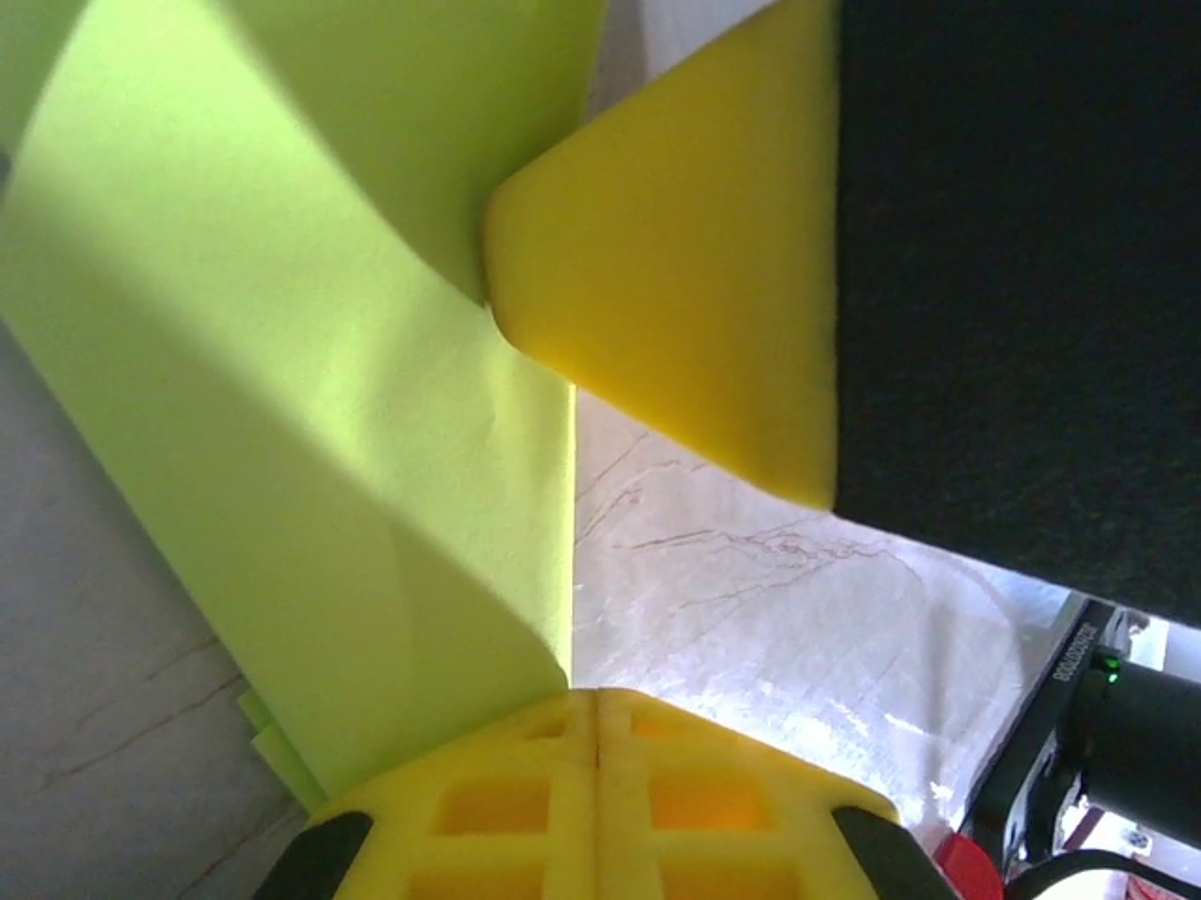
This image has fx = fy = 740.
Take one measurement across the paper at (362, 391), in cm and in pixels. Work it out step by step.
Physical size ≈ 4.8 cm
Endpoints: (43, 375), (570, 402)
Size in the image = √((570 - 43)² + (402 - 375)²) = 528 px
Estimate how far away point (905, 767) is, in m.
0.196
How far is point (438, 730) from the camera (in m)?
0.077
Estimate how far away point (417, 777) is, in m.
0.069
